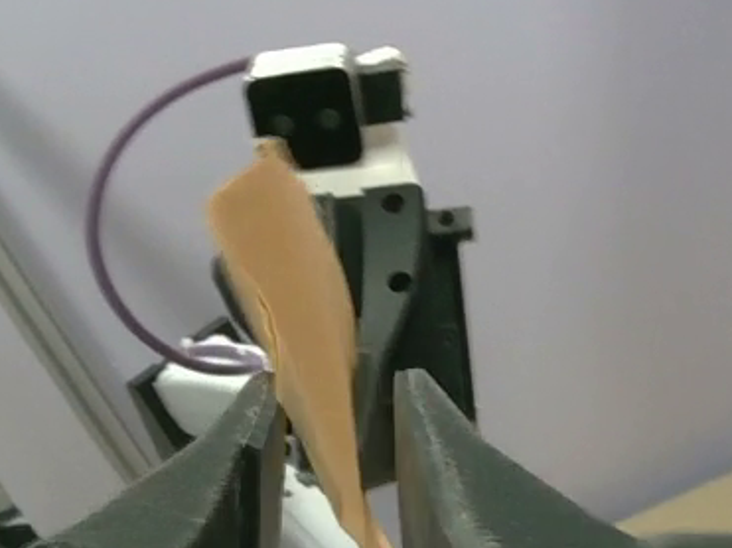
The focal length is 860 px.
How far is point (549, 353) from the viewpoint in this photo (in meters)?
0.855

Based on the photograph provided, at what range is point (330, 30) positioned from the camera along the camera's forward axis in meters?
0.769

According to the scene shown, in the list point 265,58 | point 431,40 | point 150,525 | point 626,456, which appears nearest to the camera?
point 150,525

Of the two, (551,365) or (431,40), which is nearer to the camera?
(431,40)

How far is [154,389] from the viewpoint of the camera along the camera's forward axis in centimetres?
62.1

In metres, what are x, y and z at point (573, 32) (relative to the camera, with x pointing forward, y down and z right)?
(0.769, -0.214, 0.183)

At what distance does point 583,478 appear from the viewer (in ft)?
2.936

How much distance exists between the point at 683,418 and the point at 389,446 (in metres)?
0.713

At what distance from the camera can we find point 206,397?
582 mm

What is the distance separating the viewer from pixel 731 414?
34.32 inches

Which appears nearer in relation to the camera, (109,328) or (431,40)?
(431,40)

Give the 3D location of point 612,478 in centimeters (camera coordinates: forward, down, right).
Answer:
(89.4, 21.3, 25.7)

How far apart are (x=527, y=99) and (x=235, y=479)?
0.733m

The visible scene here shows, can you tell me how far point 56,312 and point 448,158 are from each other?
16.33 inches

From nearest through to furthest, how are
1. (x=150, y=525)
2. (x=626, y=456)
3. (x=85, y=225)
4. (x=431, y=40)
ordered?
(x=150, y=525)
(x=431, y=40)
(x=85, y=225)
(x=626, y=456)

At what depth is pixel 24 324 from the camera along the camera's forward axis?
827 mm

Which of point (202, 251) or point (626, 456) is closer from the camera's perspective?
point (202, 251)

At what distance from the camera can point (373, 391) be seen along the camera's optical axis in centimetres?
24.6

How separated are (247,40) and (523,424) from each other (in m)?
0.464

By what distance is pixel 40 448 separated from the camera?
938 mm

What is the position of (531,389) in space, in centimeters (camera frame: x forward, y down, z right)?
(86.7, 11.7, 16.6)

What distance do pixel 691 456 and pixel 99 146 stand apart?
667 mm

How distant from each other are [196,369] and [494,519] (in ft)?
1.689
